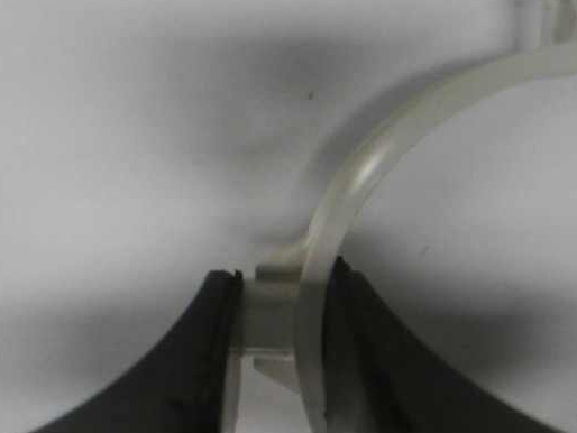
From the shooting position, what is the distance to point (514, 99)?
150mm

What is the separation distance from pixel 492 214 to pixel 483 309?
0.090 ft

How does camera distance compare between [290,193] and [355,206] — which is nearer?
[355,206]

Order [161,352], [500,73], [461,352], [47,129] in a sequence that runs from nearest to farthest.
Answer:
[161,352] < [500,73] < [47,129] < [461,352]

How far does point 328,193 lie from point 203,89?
0.144ft

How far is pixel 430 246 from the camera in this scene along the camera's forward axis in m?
0.155

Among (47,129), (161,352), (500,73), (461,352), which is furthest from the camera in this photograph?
(461,352)

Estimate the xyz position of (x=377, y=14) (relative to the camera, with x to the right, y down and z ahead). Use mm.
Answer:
(23, -53, 141)

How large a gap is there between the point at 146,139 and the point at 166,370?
76 mm

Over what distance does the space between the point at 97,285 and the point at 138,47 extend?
0.063 metres

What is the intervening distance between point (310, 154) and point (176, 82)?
4.0 cm

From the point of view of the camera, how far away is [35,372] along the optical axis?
0.151 metres

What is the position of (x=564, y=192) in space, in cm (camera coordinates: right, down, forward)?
(7.7, -0.7, 15.6)

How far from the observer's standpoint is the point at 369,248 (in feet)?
0.504

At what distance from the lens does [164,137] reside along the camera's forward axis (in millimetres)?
142

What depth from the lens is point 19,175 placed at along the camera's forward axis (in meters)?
0.141

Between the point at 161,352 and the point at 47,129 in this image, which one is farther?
the point at 47,129

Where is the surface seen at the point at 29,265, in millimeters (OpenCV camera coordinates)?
(-68, 13, 145)

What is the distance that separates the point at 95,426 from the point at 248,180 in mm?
88

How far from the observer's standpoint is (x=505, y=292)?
0.160 metres

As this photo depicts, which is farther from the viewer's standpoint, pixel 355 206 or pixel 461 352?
pixel 461 352

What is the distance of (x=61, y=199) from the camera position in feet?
0.469

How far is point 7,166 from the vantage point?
0.140 metres
